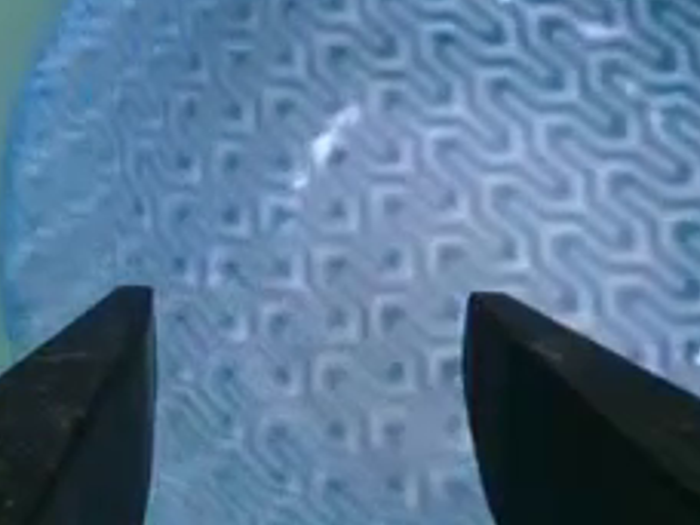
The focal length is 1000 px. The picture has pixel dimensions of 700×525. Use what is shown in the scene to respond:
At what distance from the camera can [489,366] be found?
99mm

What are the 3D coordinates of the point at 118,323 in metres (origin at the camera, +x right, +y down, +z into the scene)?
(-0.022, 0.006, 0.093)

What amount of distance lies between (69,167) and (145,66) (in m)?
0.02

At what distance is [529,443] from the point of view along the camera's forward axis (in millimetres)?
91

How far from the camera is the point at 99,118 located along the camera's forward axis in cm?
12.8

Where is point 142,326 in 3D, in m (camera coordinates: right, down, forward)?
(-0.021, 0.006, 0.097)

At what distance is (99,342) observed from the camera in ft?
0.29

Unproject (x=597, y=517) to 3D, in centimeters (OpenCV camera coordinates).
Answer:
(1.8, 1.9, 8.0)

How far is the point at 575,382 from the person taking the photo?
0.275 feet

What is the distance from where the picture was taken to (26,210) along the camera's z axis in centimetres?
12.4

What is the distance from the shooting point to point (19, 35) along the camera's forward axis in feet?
0.85

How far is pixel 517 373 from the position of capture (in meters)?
0.09

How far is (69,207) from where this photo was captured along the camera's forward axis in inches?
5.00
